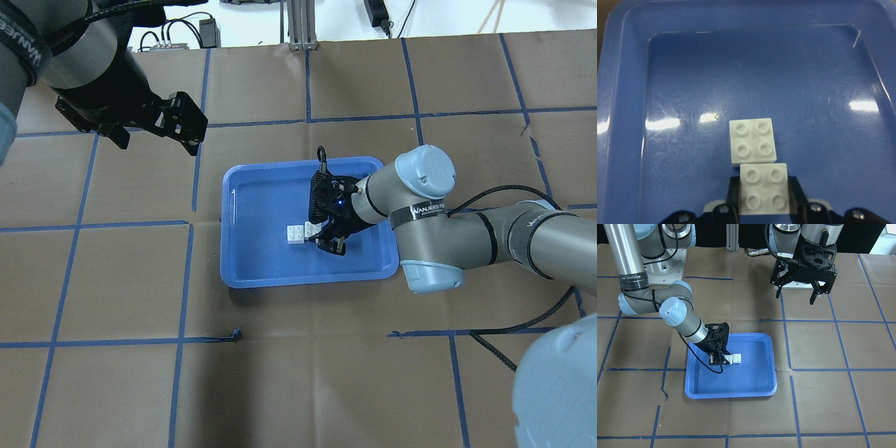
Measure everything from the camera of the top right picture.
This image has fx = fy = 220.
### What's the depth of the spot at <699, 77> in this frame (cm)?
19.5cm

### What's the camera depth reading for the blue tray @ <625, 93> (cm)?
16.4cm

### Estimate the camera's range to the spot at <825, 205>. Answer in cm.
15.5cm

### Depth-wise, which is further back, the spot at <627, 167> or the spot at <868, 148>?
The spot at <868, 148>

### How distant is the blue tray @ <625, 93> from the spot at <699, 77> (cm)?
6.1cm

